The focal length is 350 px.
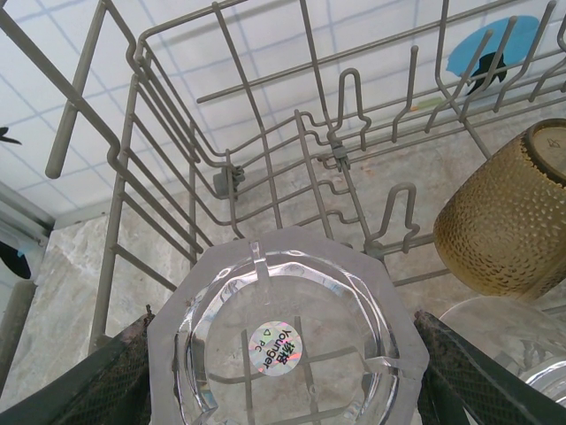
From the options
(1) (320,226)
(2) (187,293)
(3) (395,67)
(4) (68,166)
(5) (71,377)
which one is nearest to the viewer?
(5) (71,377)

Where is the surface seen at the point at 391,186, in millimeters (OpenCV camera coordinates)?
(101, -26, 321)

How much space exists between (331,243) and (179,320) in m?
0.04

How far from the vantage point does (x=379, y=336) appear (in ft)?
0.28

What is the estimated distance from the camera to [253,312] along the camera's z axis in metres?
0.09

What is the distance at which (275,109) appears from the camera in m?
0.37

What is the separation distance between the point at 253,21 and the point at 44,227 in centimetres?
36.5

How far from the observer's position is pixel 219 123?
0.38m

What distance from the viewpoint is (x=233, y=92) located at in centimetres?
34.7

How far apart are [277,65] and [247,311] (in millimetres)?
291

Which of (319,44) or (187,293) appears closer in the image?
(187,293)

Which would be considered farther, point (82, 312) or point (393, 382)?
point (82, 312)

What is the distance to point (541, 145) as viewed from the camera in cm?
15.6

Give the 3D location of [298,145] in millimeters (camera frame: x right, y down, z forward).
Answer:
(18, -73, 370)

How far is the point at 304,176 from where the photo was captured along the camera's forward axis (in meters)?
0.35

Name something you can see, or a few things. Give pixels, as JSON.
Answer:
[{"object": "clear cup", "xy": [287, 341]}]

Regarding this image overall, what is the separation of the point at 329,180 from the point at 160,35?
0.648 ft

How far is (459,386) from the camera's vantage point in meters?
0.07
